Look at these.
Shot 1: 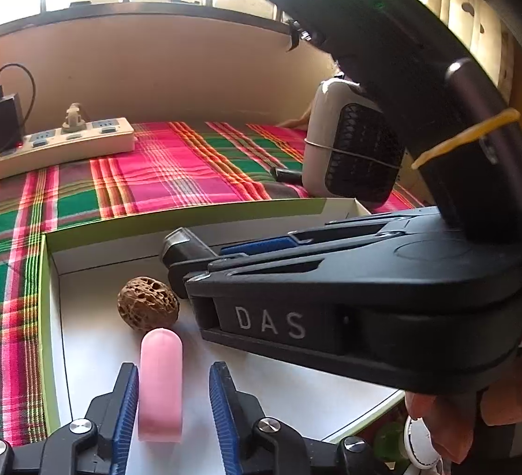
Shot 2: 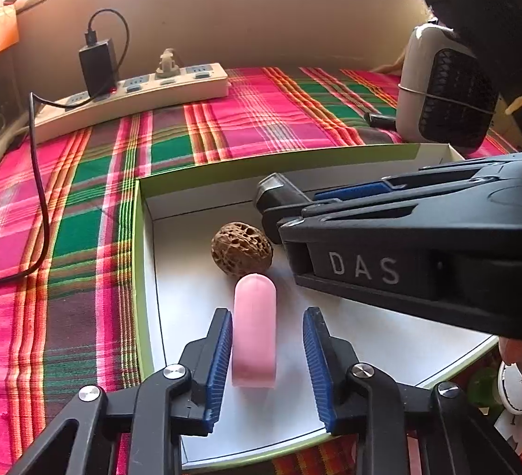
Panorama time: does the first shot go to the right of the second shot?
yes

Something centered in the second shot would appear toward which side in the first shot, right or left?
left

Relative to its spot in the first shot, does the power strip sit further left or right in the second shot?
right

